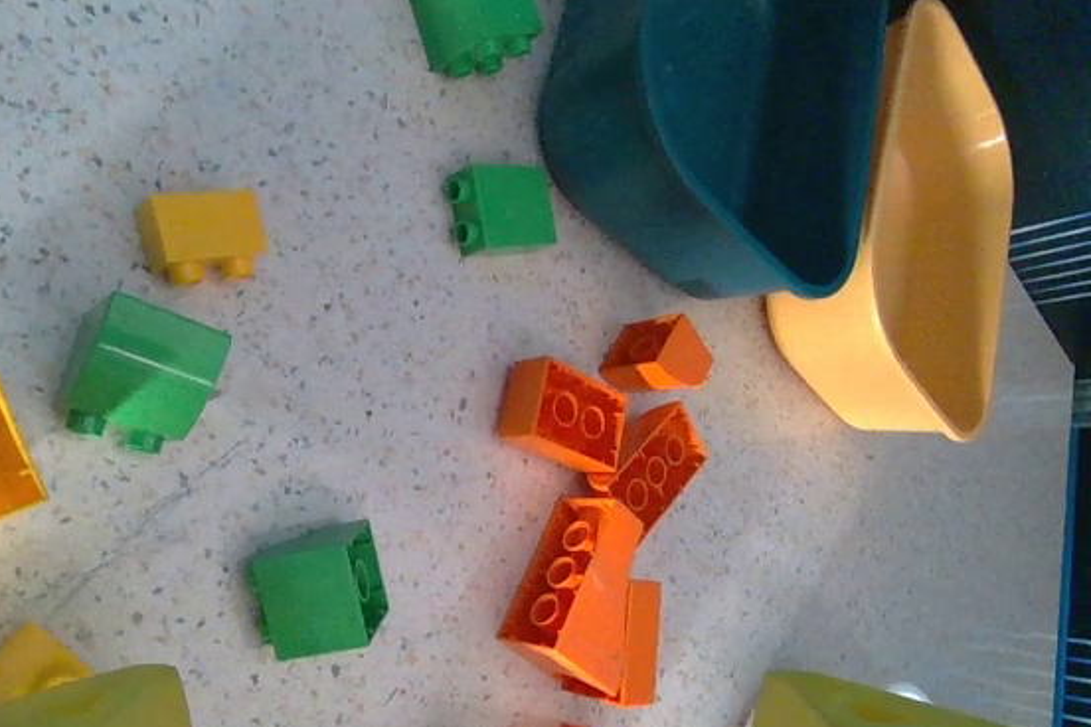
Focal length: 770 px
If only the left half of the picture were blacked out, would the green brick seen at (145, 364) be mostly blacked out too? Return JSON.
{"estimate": "yes"}
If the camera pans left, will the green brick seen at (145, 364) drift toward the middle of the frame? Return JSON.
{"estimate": "yes"}
